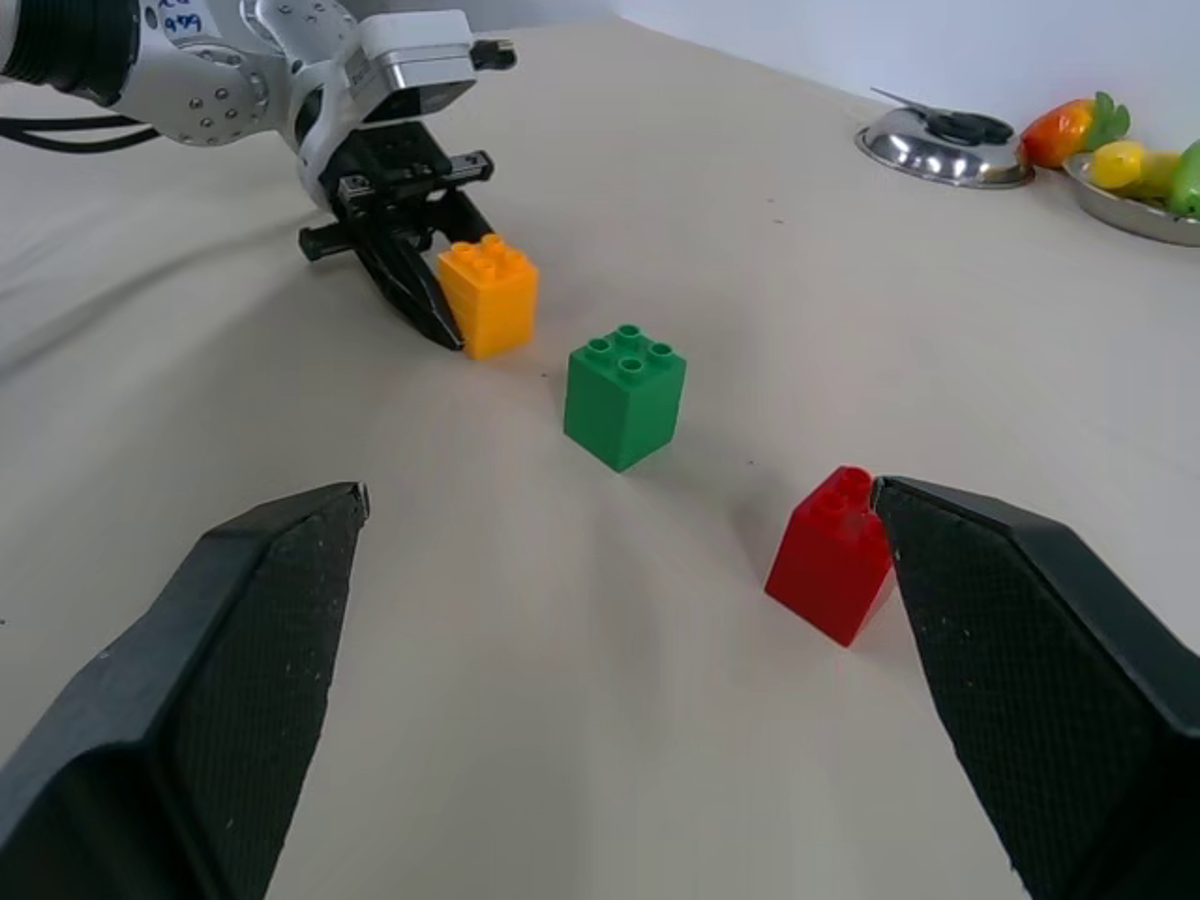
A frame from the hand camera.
(1) Let's figure out how wide the green cube at (623, 375) is. Use cm.
Solution: 4.3
(2) Which is the more distant of the green cube at (623, 375) and the red cube at (831, 576)?
Solution: green cube
